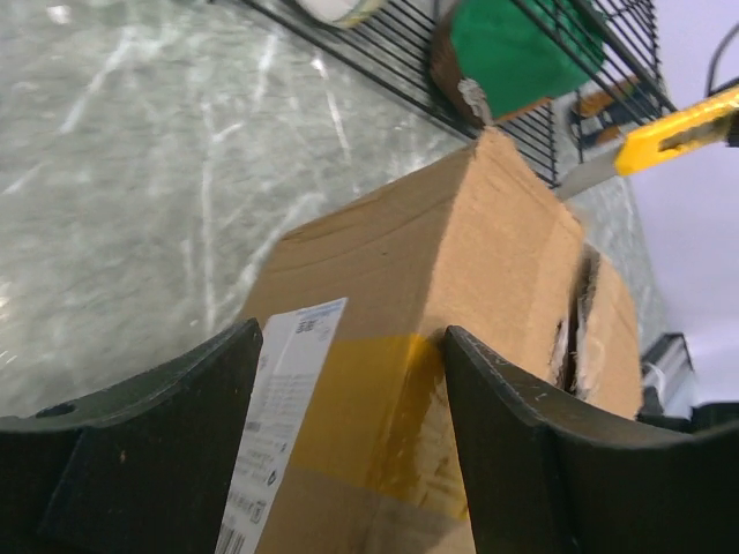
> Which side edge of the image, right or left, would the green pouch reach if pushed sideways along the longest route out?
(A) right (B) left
(B) left
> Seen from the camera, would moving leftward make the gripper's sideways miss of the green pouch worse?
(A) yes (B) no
(A) yes
